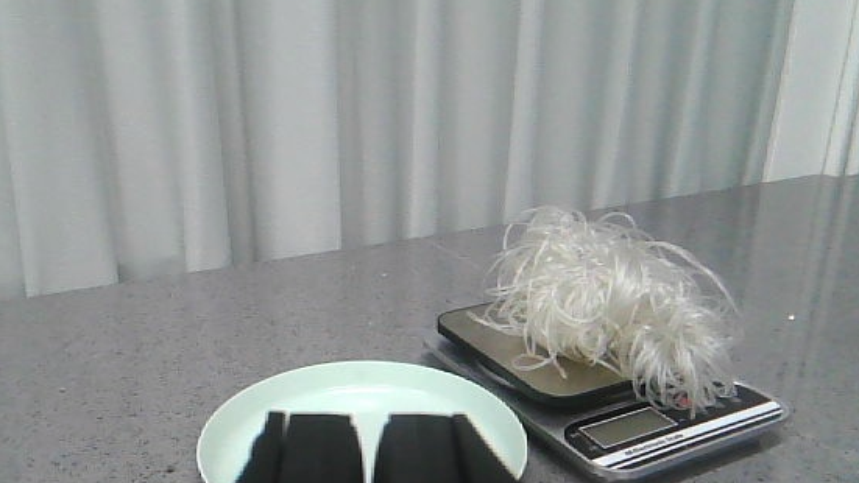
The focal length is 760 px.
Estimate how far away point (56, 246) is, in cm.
70.4
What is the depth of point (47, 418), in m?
0.497
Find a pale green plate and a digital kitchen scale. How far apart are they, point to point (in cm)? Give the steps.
Pale green plate: at (365, 390), depth ≈ 50.7 cm
Digital kitchen scale: at (583, 413), depth ≈ 45.1 cm
Gap across the image ≈ 12.9 cm
Depth gap = 50.7 - 45.1 = 5.6 cm
Total distance = sqrt(gap across the image^2 + depth gap^2) = sqrt(12.9^2 + 5.6^2) = 14.1 cm
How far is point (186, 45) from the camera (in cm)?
69.1
